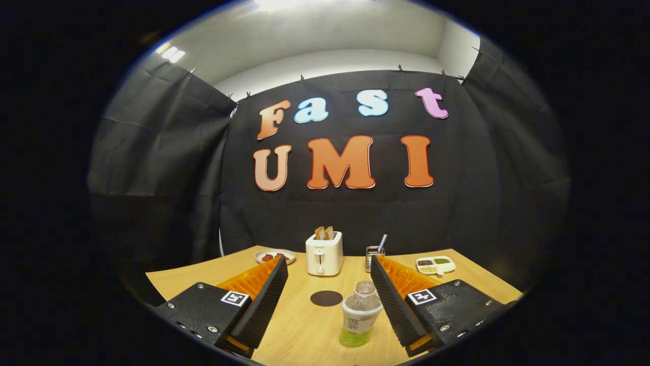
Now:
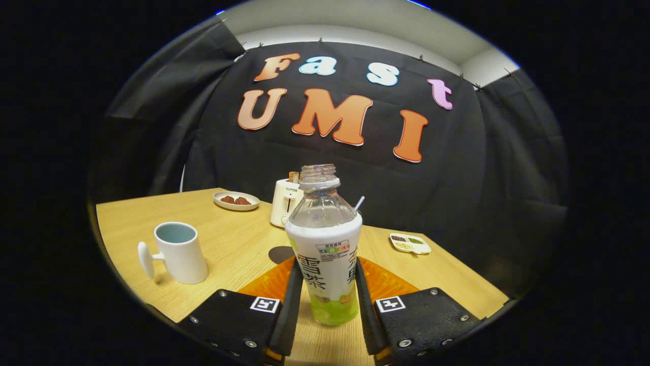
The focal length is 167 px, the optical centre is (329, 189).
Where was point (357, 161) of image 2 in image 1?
[373, 202]
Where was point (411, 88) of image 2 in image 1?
[403, 109]
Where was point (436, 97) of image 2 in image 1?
[430, 109]
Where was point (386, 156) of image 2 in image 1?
[399, 189]
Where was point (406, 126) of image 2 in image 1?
[411, 153]
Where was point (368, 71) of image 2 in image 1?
[359, 104]
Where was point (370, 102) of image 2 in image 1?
[371, 140]
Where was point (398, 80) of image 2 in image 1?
[388, 104]
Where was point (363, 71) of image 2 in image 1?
[353, 105]
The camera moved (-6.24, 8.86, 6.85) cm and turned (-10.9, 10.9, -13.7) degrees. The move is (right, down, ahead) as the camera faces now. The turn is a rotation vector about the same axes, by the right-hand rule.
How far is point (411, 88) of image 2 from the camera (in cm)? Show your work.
In image 1: (403, 109)
Lens distortion: too large to triangulate
Estimated depth ≈ 67.7 cm
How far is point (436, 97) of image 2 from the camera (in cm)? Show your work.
In image 1: (430, 109)
Lens distortion: too large to triangulate
Estimated depth ≈ 67.7 cm
